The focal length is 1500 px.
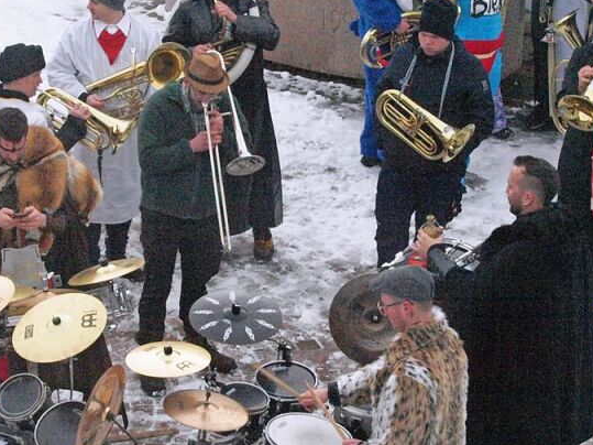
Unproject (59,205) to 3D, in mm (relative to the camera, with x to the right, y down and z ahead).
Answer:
(-1143, -82, 7226)

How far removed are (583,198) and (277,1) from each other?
4.60 metres

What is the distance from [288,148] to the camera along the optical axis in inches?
431

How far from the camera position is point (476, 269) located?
21.3 ft

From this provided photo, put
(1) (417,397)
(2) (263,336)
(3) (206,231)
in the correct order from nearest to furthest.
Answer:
(1) (417,397) → (2) (263,336) → (3) (206,231)

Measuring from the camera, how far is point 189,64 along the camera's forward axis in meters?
7.51

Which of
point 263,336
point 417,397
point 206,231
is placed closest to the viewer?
point 417,397

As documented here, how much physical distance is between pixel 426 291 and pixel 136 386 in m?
3.03

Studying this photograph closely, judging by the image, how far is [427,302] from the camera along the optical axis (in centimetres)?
539

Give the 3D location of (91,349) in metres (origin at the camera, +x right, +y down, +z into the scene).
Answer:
(-0.99, 0.62, 7.25)

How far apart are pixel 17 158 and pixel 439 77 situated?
7.83 feet

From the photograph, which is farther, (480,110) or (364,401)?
(480,110)

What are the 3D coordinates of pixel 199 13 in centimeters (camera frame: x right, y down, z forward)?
(-55, -119, 858)

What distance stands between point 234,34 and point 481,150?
2.85 m

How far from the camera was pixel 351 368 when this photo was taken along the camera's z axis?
807 cm

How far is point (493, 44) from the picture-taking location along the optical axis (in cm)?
1019

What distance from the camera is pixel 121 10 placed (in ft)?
27.8

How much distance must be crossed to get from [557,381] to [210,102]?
2361mm

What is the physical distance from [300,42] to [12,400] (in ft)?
20.9

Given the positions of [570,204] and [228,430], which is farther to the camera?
[570,204]

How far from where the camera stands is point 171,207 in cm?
771

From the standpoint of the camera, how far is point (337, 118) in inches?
450
